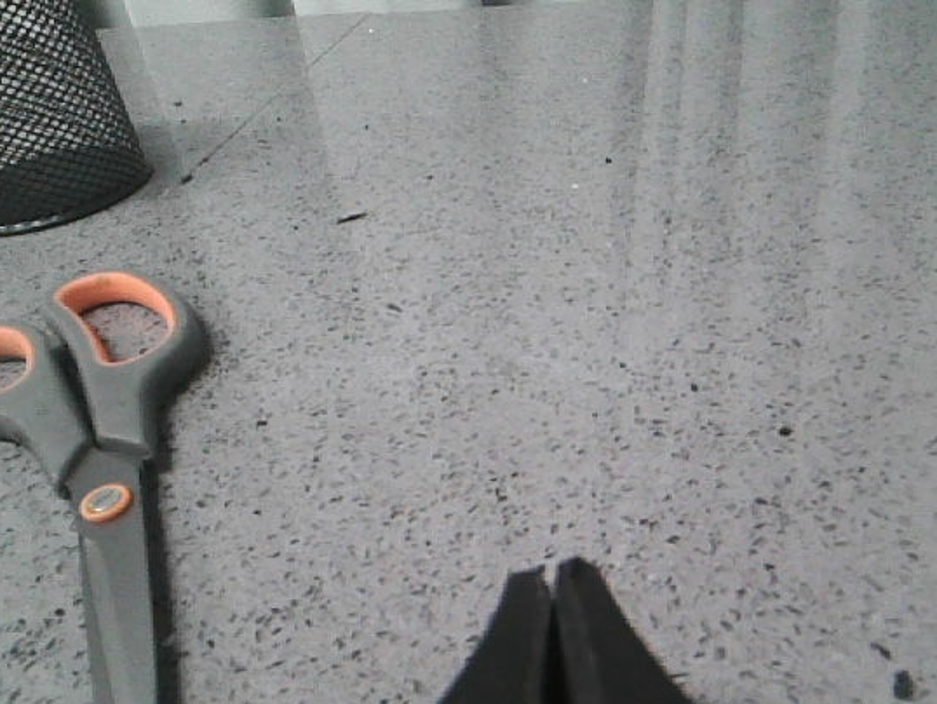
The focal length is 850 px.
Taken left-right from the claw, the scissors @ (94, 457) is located 4.4 in to the left.
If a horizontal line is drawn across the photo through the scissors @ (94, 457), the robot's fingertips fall below it.
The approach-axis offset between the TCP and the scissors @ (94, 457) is 3.7 in.
